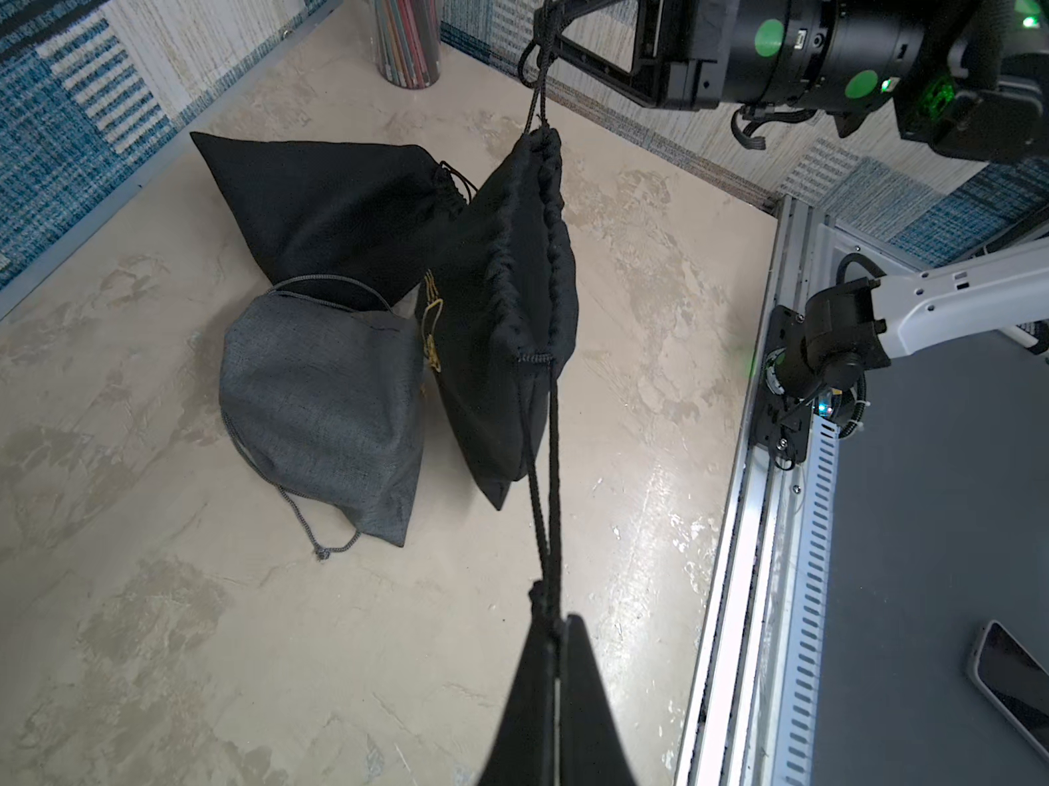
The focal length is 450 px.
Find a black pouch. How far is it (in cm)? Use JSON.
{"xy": [330, 206], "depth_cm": 41.2}
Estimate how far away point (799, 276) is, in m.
0.64
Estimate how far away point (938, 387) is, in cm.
62.3
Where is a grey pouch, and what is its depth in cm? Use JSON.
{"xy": [321, 367], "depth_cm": 38.5}
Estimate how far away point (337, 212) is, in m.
0.41
